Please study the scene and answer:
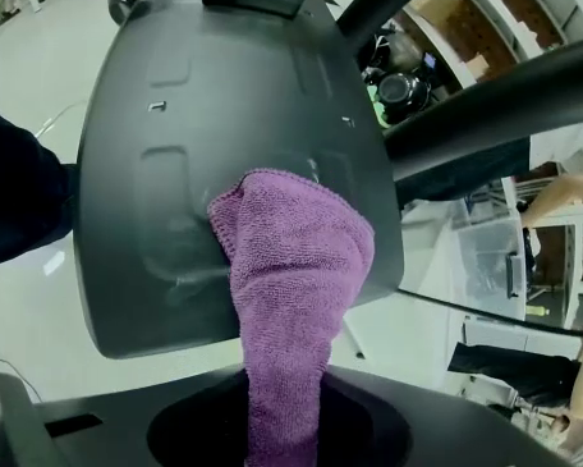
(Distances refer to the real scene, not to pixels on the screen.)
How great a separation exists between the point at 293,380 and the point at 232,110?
0.166 metres

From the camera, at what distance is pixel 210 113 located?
0.402ft

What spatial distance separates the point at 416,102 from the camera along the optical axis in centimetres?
88.6

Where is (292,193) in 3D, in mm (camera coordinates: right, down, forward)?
(0, -22, 106)

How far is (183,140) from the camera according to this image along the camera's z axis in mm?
115

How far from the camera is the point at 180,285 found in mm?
106

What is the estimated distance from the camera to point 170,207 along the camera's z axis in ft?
0.350

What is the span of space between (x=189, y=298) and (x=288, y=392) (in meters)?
0.080

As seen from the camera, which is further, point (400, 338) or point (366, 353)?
point (366, 353)

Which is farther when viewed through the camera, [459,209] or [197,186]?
[459,209]

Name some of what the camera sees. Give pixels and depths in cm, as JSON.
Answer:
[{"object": "cloth", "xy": [293, 270], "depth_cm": 9.2}]

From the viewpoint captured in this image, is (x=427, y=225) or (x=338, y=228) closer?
(x=338, y=228)

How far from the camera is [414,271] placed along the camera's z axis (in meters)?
0.605

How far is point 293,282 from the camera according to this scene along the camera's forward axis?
8.9 cm

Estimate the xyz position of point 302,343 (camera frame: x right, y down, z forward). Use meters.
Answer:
(0.005, 0.046, 0.074)

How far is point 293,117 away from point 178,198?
0.332ft

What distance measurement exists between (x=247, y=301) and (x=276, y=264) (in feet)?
0.077

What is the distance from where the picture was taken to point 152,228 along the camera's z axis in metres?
0.103
